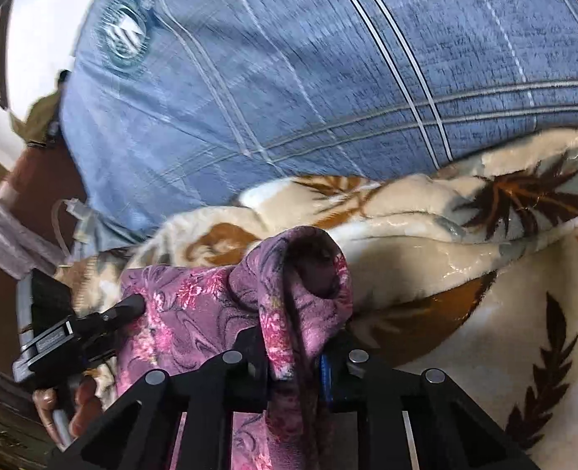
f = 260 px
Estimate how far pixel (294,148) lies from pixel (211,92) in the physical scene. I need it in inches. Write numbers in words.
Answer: four inches
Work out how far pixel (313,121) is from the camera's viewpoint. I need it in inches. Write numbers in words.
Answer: seven inches
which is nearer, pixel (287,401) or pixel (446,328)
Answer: pixel (287,401)
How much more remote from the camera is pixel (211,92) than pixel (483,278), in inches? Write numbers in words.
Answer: four inches
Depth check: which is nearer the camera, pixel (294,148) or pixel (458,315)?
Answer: pixel (458,315)
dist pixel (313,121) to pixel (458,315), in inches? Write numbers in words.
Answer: seven inches
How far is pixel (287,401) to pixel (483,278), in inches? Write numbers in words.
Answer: five inches
